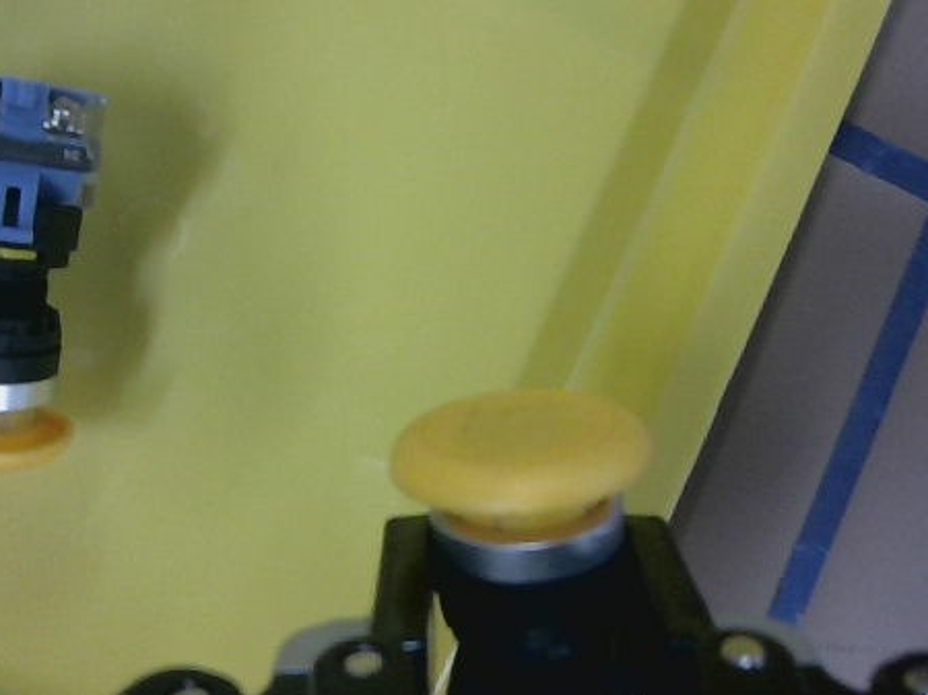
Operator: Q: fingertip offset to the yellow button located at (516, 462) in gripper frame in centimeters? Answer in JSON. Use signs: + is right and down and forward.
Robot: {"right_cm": -0.2, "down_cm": -2.3, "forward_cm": -1.0}
